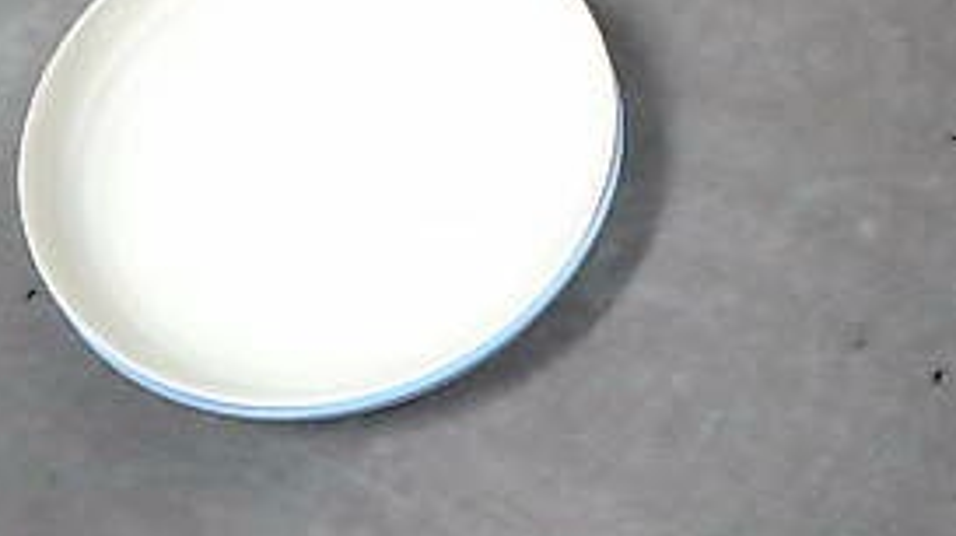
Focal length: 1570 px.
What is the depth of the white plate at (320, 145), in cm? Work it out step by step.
Actual size ≈ 20.1 cm
Edges: (35, 260), (603, 48)
Size in pixels = √((603 − 35)² + (260 − 48)²) = 606 px
Depth = focal length × actual size ÷ size in pixels = 1570 × 20.1 ÷ 606 = 52.1 cm
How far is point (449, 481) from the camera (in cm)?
47.9
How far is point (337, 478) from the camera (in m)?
0.489
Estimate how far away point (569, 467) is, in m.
0.473
